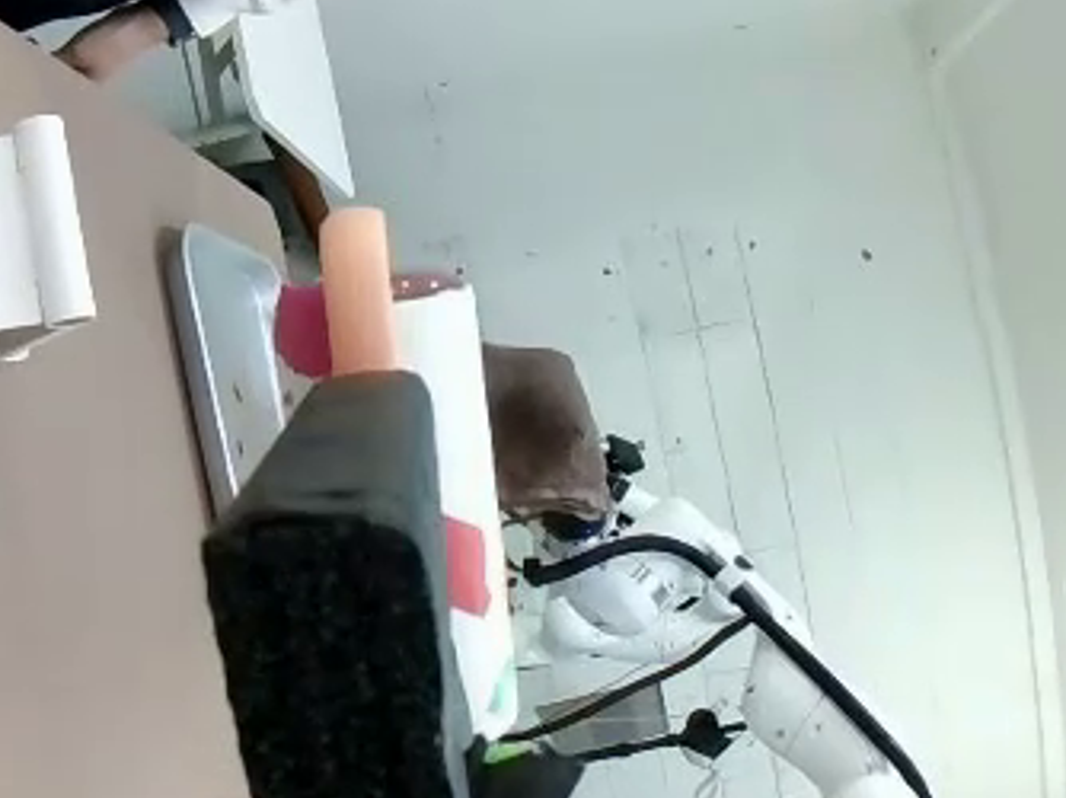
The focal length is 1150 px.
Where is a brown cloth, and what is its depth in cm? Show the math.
Position in the image: (547, 464)
Opposite edges: (537, 350), (554, 509)
Size in pixels = sqrt((554 - 537)^2 + (509 - 350)^2) = 160 px
Actual size ≈ 15.5 cm
Distance from the camera = focal length * actual size / size in pixels = 1150 * 15.5 / 160 = 111.4 cm
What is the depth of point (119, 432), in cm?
79.3
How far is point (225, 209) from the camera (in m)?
1.151
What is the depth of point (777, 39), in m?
3.770
